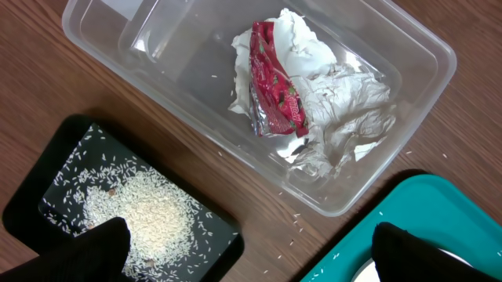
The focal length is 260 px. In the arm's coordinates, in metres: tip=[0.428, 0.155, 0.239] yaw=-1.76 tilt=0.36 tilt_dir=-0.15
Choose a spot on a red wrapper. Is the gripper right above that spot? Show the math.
Red wrapper: at (278, 112)
Going straight down, the gripper lands at: (252, 161)
Error right in the picture ≈ 0.026 m
Error up in the picture ≈ 0.048 m
Picture right, in the arm's axes = (cos(yaw), sin(yaw)) = (cos(-1.76), sin(-1.76)) = (-0.188, -0.982)
Picture up, in the arm's axes = (-sin(yaw), cos(yaw)) = (0.982, -0.188)
Move = error right · picture right + error up · picture up = 0.026 · (-0.188, -0.982) + 0.048 · (0.982, -0.188) = (0.042, -0.035) m
New position = tip + move = (0.428, 0.155) + (0.042, -0.035) = (0.470, 0.120) m
Length of the move = √(0.042² + (-0.035)²) = 0.055 m
Lined up (within 0.02 m)? 0.055 ≥ 0.02, so no
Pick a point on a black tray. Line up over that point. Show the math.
Black tray: at (39, 233)
Going straight down, the gripper lands at: (252, 161)
Error right in the picture ≈ -0.294 m
Error up in the picture ≈ -0.124 m
Picture right, in the arm's axes = (cos(yaw), sin(yaw)) = (cos(-1.76), sin(-1.76)) = (-0.188, -0.982)
Picture up, in the arm's axes = (-sin(yaw), cos(yaw)) = (0.982, -0.188)
Move = error right · picture right + error up · picture up = -0.294 · (-0.188, -0.982) + (-0.124) · (0.982, -0.188) = (-0.066, 0.312) m
New position = tip + move = (0.428, 0.155) + (-0.066, 0.312) = (0.362, 0.467) m
Length of the move = √((-0.066)² + 0.312²) = 0.319 m
Lined up before moving (within 0.02 m)? 0.319 ≥ 0.02, so no
